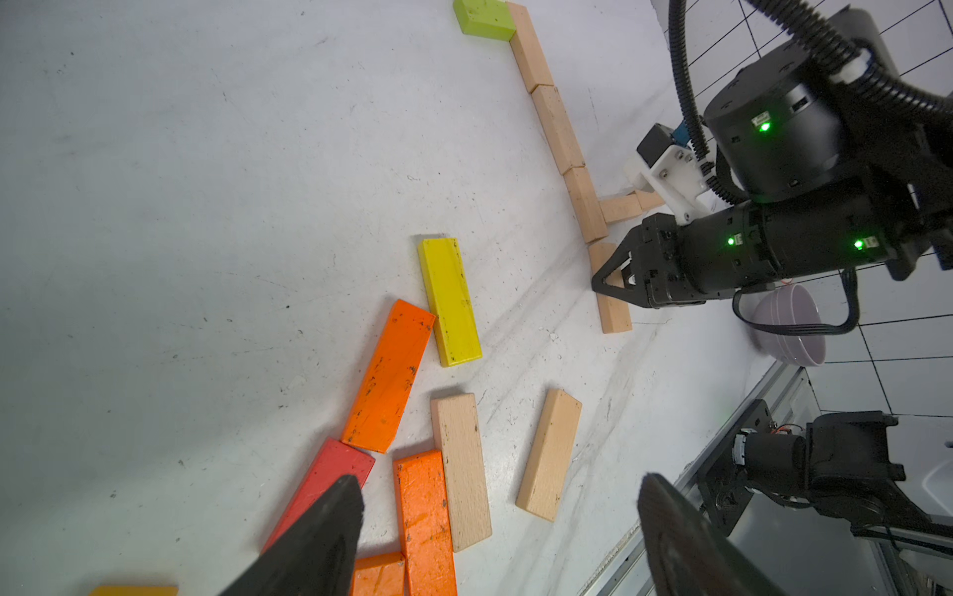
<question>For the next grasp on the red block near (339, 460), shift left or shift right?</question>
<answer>left</answer>
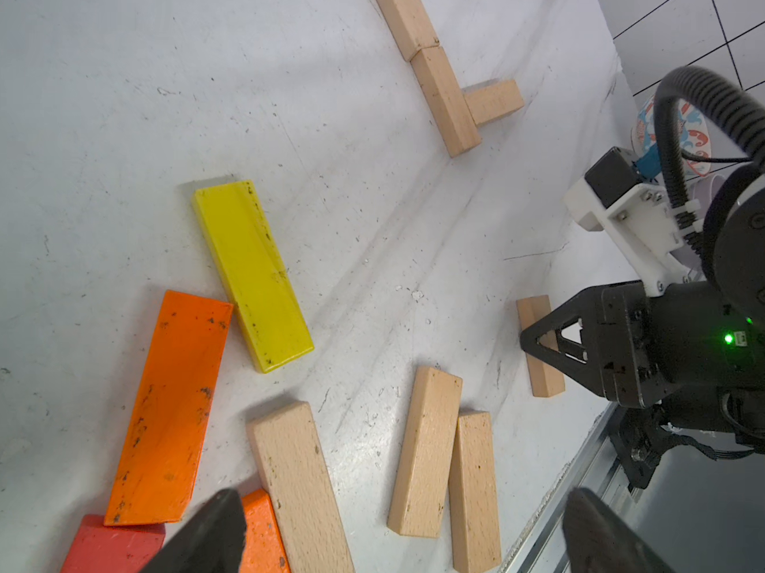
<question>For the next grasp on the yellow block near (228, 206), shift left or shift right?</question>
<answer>left</answer>
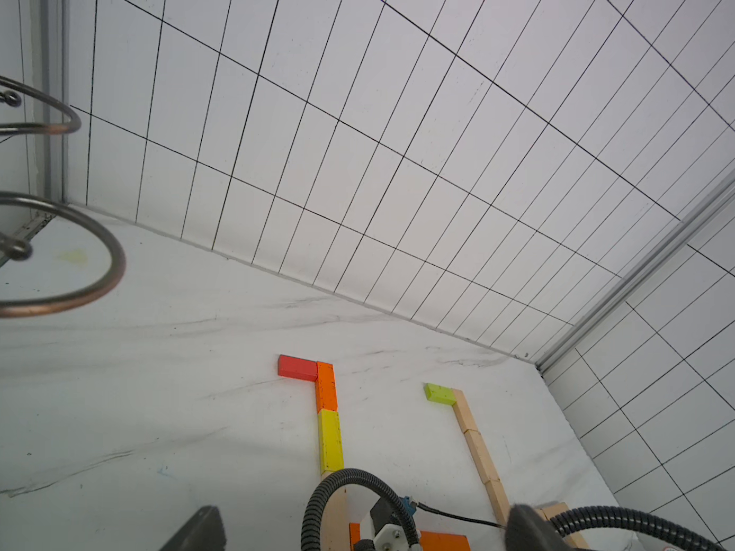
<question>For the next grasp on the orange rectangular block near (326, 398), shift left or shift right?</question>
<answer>left</answer>
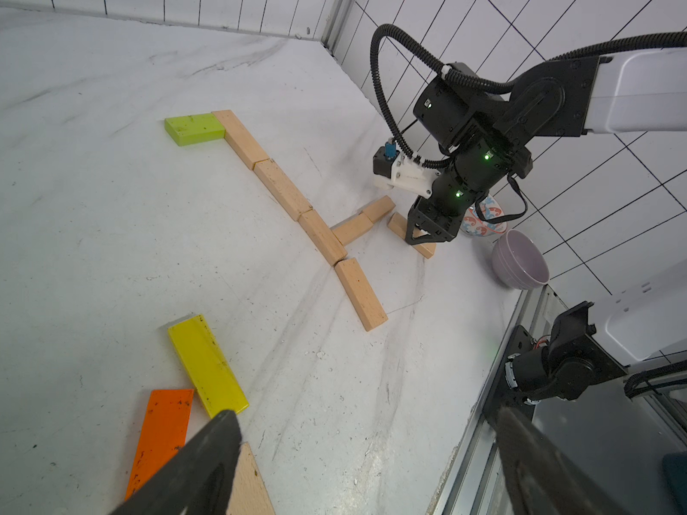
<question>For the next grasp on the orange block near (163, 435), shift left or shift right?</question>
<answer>left</answer>
